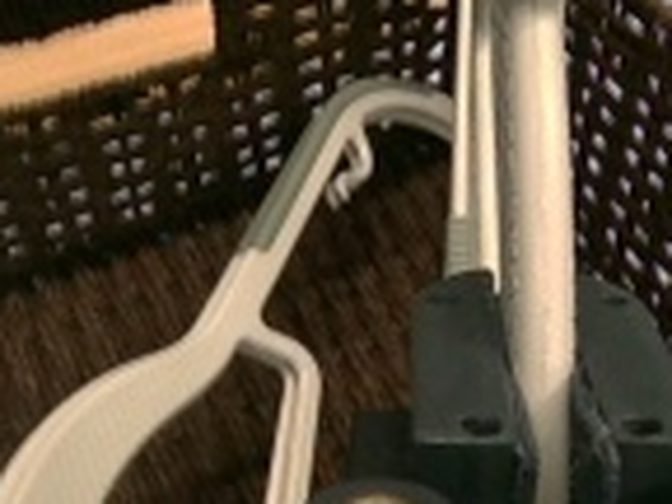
Distance of pixel (333, 305) from the lens? A rough figure will do. Spell it out. Thirty-five centimetres
Depth estimate for pixel (156, 151), please. A rough figure will do. Spell it out. Thirty-four centimetres
Checking: how far is pixel (193, 375) from my camera right now? A rough figure will do. Spell it out. Twenty-six centimetres
Depth of pixel (170, 436) from the viewer? A rough figure will do. Spell it out. Thirty-two centimetres
Could you check which is nearer to the camera, pixel (394, 156) or pixel (254, 483)? Pixel (254, 483)
How far apart are pixel (394, 156) and pixel (333, 305) in real space, point to point? A rough figure will do. Spell it out. Seven centimetres
Is pixel (35, 30) out past 20 centimetres from the camera? Return a boolean. True
